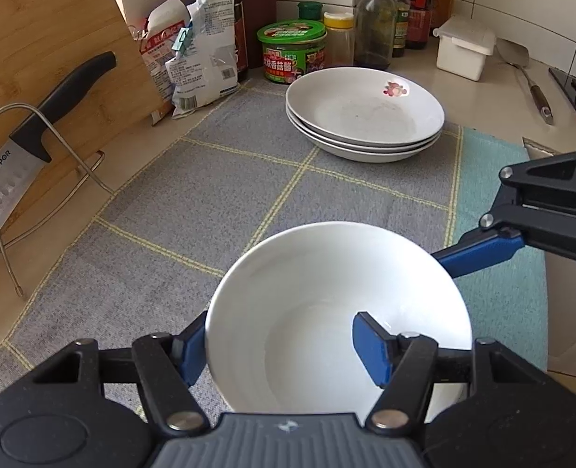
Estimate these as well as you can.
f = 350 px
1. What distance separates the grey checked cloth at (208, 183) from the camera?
342 mm
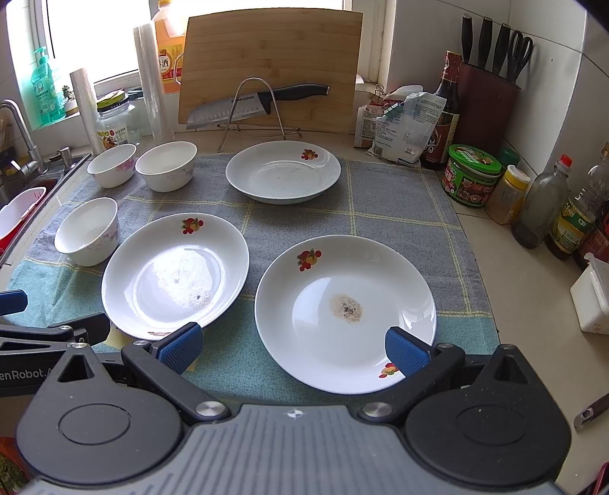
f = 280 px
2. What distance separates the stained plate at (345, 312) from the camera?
294 mm
